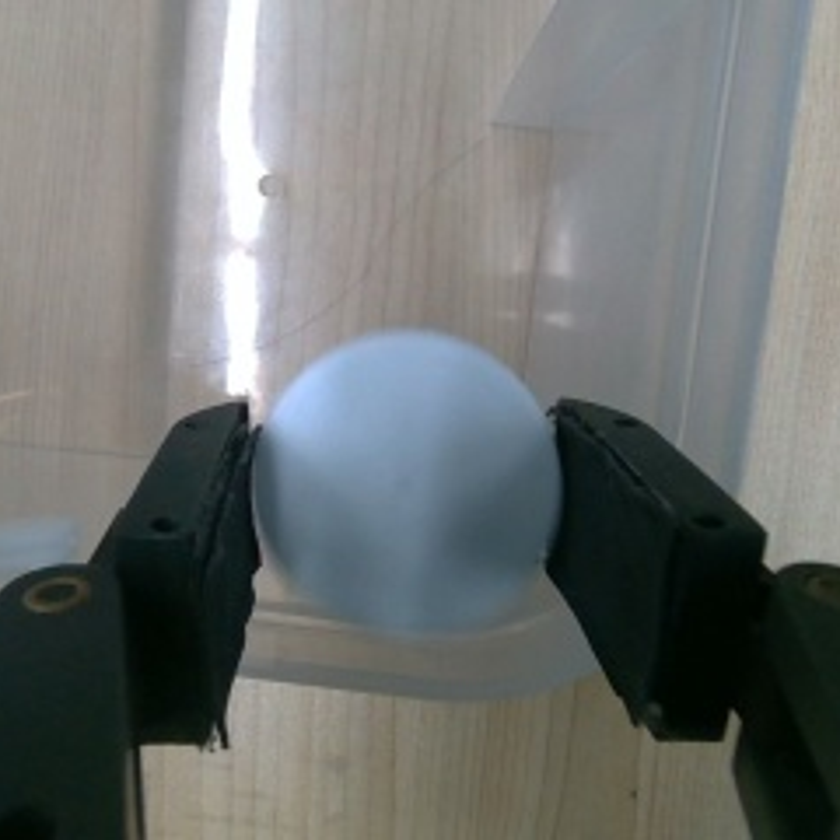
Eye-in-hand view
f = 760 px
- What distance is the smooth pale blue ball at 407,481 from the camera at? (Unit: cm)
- Approx. 9.1 centimeters
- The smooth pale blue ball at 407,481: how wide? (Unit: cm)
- Approx. 3.8 centimeters
